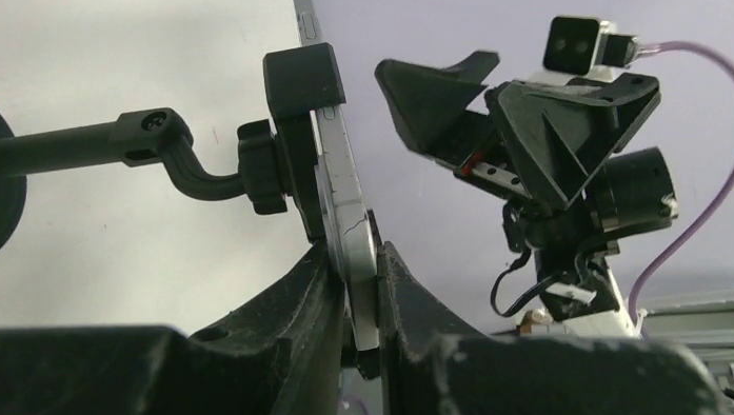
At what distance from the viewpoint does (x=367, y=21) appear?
2.297ft

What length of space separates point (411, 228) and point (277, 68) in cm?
70.4

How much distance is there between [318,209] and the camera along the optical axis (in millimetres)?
152

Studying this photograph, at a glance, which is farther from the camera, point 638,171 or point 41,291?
point 638,171

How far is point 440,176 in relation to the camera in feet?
2.54

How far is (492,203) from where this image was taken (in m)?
0.77

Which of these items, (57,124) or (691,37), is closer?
(57,124)

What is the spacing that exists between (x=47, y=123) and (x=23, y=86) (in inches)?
1.00

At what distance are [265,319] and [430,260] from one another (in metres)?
0.78

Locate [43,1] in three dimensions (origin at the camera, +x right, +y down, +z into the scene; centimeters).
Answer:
(-22.0, -14.0, 30.8)

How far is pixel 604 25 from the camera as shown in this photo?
1.034ft

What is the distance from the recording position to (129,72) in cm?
36.9

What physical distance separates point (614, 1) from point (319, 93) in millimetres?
652

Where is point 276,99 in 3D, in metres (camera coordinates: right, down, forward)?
(-0.027, -0.032, 0.134)

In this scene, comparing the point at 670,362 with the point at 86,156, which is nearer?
the point at 670,362

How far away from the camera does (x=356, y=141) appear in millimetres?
785

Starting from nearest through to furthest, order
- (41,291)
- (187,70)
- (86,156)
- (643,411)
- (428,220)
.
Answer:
(643,411), (86,156), (41,291), (187,70), (428,220)

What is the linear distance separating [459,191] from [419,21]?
282 mm

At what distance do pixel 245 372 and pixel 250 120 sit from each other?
506mm

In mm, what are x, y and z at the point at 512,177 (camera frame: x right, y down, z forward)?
(94, -19, 293)

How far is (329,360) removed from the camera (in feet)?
0.34

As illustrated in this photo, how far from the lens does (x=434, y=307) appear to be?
89 millimetres

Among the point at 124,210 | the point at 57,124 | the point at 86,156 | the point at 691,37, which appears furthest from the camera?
the point at 691,37
